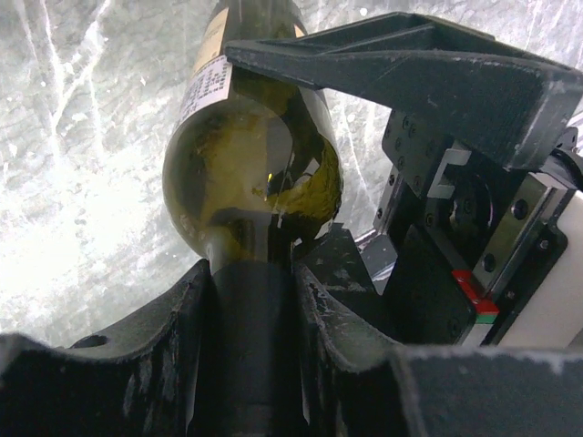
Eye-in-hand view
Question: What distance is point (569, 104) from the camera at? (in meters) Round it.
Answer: I'd estimate 0.09 meters.

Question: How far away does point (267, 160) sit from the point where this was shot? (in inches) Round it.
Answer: Estimated at 5 inches.

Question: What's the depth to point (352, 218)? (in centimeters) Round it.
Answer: It's 44 centimeters away.

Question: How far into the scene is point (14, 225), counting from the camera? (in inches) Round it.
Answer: Its depth is about 11 inches.

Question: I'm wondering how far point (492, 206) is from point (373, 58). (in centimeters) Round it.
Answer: Just about 6 centimeters.

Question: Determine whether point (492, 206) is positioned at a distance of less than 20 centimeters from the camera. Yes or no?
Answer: Yes

